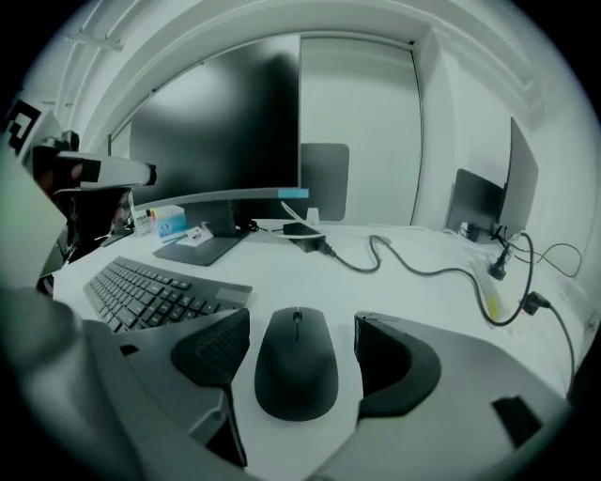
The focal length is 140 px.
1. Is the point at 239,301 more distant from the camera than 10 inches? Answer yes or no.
no
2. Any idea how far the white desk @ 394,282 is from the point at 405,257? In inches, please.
I'd say 4.1 inches.
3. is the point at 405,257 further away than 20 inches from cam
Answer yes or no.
no
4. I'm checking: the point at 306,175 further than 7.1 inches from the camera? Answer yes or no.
yes
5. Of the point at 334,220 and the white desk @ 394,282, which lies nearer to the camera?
Should be the white desk @ 394,282.
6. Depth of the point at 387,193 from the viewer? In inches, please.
The depth is 24.5 inches.
